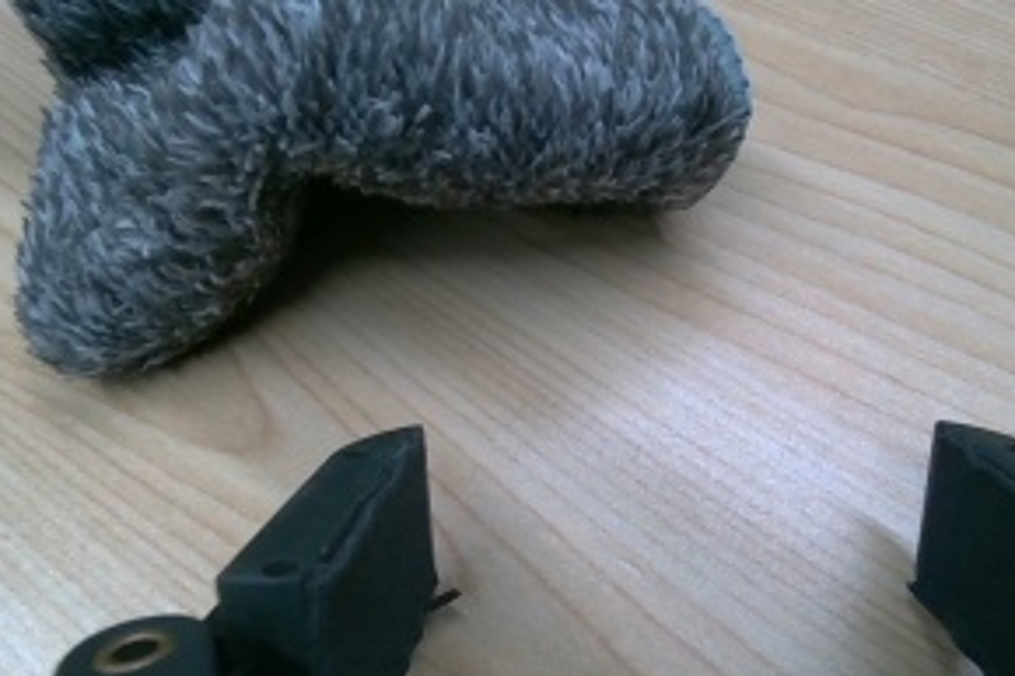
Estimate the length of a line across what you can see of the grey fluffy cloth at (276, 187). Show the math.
Actual span ≈ 9.9 cm
Opposite edges: (33, 187), (708, 187)
Span in the image = 708 - 33 = 675 px
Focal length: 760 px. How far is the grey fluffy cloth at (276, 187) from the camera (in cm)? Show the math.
Depth = focal length * actual span / span in the image = 760 * 9.9 / 675 = 11.1 cm
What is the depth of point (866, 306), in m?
0.131
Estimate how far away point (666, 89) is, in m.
0.108
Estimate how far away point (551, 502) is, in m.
0.113
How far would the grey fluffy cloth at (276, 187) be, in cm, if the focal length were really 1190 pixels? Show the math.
Depth = focal length * actual span / span in the image = 1190 * 9.9 / 675 = 17.5 cm
